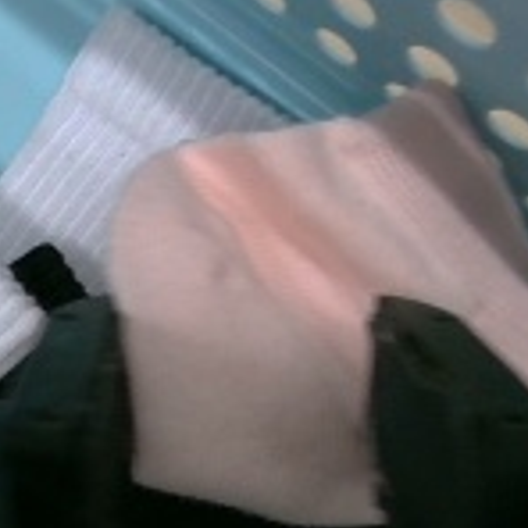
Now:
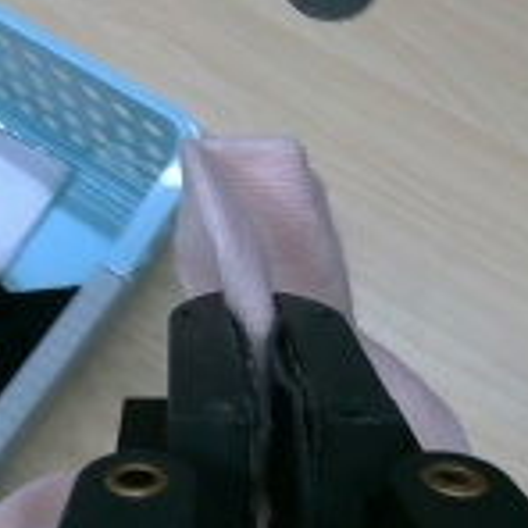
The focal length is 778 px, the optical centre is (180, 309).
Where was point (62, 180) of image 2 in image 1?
hidden
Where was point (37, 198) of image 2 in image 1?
hidden
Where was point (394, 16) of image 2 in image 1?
out of view
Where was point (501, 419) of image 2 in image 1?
out of view
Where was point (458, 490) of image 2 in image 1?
on the gripper
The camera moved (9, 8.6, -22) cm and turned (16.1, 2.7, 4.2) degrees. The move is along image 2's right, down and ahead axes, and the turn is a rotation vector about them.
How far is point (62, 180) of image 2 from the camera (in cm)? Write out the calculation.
Match in image 1: hidden, so can't triangulate
Depth by eye: about 36.6 cm
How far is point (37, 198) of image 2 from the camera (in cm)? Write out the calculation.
Match in image 1: hidden, so can't triangulate
Depth by eye: about 36.2 cm
